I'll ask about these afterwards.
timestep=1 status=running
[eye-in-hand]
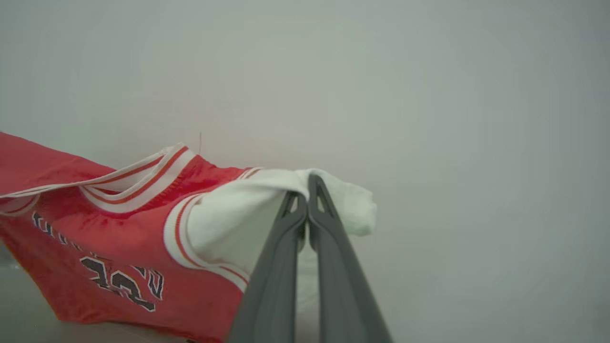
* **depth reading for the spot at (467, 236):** 286 millimeters
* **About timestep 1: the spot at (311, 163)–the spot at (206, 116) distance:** 151 millimeters
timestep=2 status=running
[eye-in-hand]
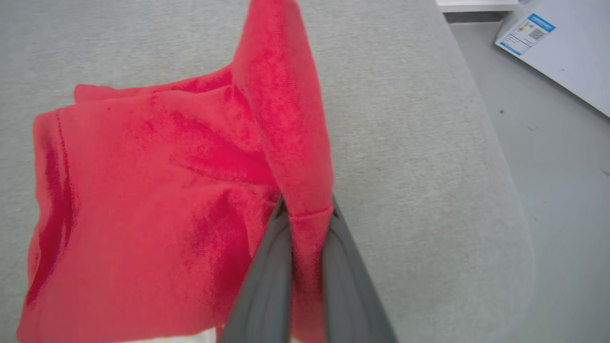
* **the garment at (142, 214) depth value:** 155 millimeters
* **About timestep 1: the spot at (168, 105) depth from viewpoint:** 309 millimeters
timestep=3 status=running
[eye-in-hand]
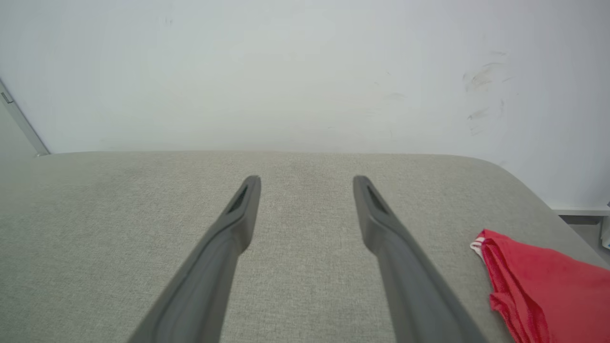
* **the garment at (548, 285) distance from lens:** 200 millimeters
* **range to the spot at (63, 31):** 577 millimeters
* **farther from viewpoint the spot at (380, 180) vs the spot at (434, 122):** The spot at (434, 122)
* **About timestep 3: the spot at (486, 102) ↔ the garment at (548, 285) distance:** 497 millimeters
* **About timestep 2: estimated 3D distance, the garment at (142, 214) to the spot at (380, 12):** 276 millimeters
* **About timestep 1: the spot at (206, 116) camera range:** 304 millimeters
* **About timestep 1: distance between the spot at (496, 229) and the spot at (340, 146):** 216 millimeters
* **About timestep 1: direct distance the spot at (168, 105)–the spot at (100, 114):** 125 millimeters
